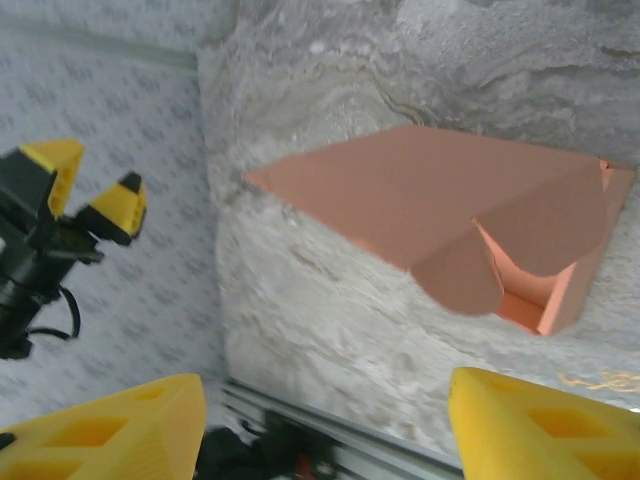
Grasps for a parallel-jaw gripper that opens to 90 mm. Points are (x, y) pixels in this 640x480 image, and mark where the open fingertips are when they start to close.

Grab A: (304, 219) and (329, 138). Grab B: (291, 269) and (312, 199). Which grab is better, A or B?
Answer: A

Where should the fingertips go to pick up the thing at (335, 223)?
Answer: [[323, 123], [338, 240]]

